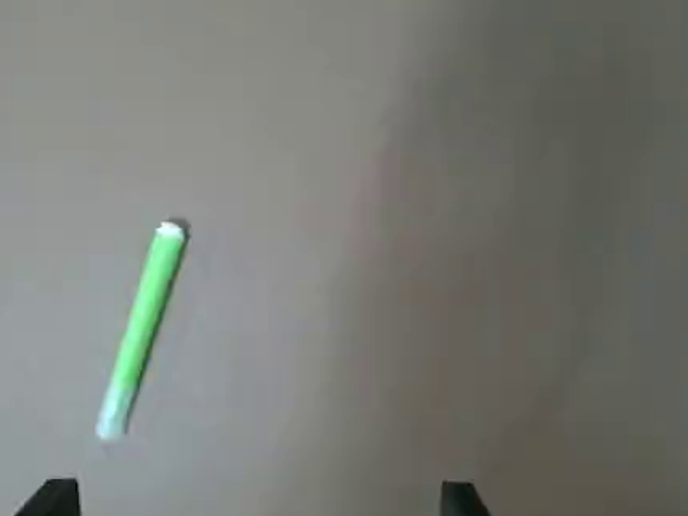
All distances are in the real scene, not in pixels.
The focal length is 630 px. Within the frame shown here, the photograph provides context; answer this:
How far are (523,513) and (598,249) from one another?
0.147 meters

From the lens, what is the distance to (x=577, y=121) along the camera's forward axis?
0.325m

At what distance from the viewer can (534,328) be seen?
33.3 centimetres

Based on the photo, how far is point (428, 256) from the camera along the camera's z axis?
33.1cm

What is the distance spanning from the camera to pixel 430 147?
1.070 feet

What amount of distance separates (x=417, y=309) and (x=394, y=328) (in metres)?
0.016

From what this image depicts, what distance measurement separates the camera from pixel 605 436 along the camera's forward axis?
1.103ft

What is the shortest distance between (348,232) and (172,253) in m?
0.094

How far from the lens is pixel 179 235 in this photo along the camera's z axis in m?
0.327

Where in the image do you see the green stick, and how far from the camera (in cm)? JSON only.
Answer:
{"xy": [142, 327], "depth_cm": 33.0}

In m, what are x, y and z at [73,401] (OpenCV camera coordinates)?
(-0.154, 0.081, 0.340)

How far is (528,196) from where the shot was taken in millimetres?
328

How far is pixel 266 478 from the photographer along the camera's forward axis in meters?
0.342

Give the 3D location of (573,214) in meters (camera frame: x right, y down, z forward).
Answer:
(0.116, -0.022, 0.329)

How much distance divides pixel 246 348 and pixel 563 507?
192 mm
